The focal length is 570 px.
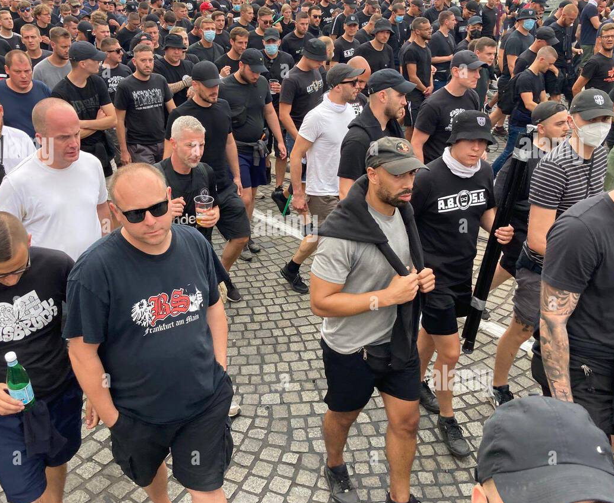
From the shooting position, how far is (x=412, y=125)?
8316 mm

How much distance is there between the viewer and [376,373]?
10.7ft

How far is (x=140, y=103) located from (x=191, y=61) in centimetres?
199

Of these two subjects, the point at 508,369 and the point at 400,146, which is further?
the point at 508,369

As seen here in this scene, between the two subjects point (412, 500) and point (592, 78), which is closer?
point (412, 500)

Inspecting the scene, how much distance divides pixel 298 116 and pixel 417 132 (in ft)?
7.38

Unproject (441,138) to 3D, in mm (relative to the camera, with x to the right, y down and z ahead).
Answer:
(1407, -1177, 6010)

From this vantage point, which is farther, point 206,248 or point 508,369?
point 508,369

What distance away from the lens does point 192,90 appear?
587cm

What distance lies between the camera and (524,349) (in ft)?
16.8

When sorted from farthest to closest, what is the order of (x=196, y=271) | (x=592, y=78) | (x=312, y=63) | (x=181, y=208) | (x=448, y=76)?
(x=448, y=76) → (x=592, y=78) → (x=312, y=63) → (x=181, y=208) → (x=196, y=271)

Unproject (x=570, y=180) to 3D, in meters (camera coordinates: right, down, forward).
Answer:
(1.70, -0.46, 3.74)

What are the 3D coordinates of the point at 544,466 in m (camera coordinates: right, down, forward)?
(0.61, 0.56, 1.49)

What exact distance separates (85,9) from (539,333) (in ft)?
61.9

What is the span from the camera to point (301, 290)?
239 inches

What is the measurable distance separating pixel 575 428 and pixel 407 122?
237 inches

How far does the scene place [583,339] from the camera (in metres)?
3.05

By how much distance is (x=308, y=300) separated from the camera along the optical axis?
5.98 meters

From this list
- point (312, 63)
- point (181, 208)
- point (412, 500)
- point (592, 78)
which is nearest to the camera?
point (412, 500)

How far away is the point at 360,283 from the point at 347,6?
37.6 ft

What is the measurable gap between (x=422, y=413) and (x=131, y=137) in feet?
15.1

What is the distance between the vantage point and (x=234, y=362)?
491 centimetres

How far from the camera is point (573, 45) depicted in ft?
44.4
